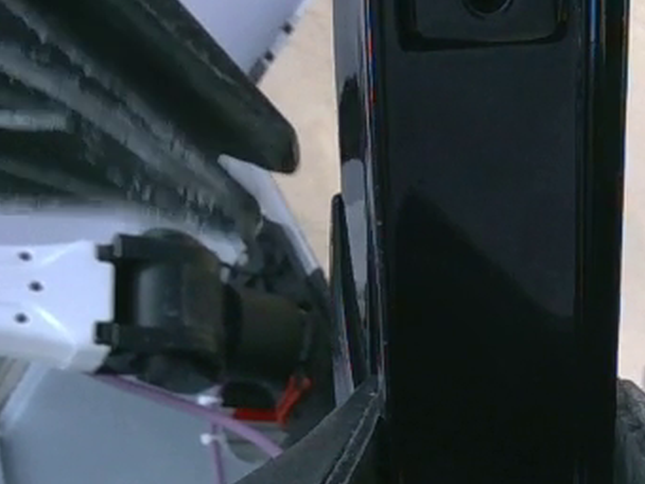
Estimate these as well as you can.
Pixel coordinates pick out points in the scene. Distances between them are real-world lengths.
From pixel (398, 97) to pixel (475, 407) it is 4 cm.
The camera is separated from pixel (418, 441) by 11 cm.
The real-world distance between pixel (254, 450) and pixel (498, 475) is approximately 52 cm.
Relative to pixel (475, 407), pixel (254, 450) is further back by 50 cm.
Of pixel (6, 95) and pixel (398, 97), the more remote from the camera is pixel (6, 95).
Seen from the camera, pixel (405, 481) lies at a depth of 11 cm.
